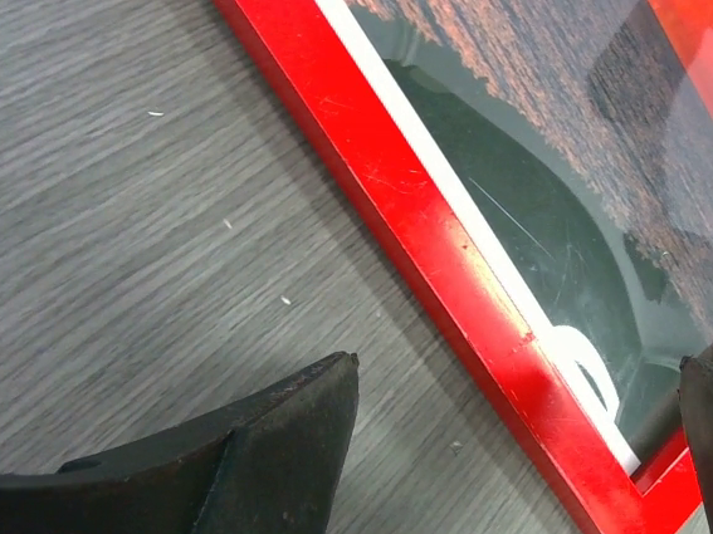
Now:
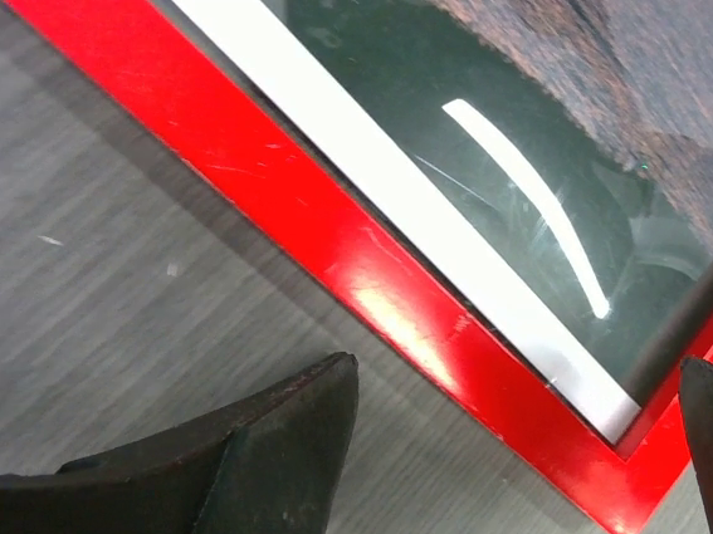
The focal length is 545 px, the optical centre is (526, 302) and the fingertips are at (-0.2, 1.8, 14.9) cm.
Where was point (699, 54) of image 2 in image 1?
[707, 183]
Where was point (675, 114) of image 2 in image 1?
[685, 224]
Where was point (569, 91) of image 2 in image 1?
[606, 189]
